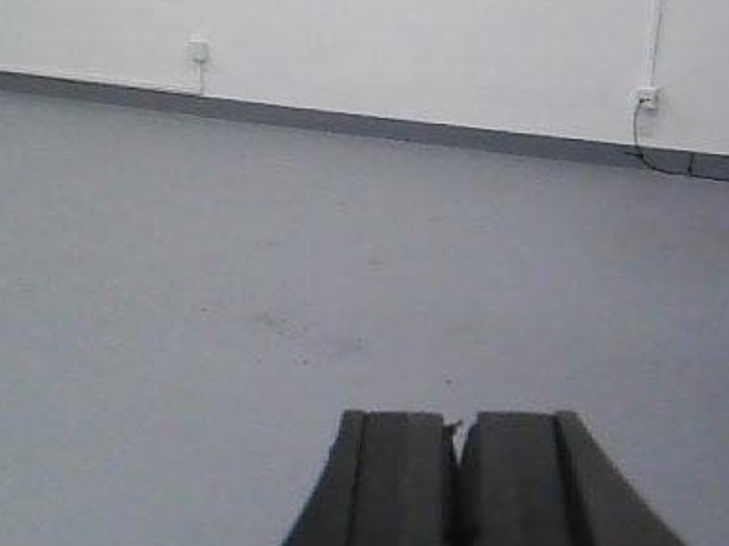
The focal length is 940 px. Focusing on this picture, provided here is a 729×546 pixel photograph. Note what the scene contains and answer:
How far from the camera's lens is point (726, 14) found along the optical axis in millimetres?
3459

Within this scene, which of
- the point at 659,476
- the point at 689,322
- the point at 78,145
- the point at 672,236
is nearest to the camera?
the point at 659,476

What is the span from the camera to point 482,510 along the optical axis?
0.11m

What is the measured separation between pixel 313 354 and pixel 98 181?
160.1cm

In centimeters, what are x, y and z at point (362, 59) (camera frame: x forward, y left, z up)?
(410.2, 1.0, 93.0)

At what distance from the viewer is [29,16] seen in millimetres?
4685

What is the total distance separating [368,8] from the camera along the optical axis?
157.95 inches

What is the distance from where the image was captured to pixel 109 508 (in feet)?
5.54

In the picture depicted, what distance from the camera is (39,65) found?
15.630ft

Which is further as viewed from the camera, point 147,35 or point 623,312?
point 147,35

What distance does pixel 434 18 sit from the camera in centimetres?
391.0

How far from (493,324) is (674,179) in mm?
1606

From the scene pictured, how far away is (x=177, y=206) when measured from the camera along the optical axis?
10.579 feet

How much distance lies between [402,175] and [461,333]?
140.4 cm

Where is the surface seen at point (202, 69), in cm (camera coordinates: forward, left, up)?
(442.6, 74.3, 94.3)

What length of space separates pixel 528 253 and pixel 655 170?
118.8 centimetres

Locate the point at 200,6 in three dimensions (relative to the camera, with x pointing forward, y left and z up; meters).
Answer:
(4.317, 0.735, 1.205)

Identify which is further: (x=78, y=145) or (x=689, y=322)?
(x=78, y=145)

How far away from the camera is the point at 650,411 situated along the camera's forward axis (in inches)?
77.68

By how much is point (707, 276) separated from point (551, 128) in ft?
4.44

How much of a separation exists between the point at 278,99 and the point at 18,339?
89.48 inches

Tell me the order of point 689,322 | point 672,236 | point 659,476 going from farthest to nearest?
point 672,236, point 689,322, point 659,476

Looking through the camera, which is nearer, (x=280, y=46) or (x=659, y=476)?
(x=659, y=476)
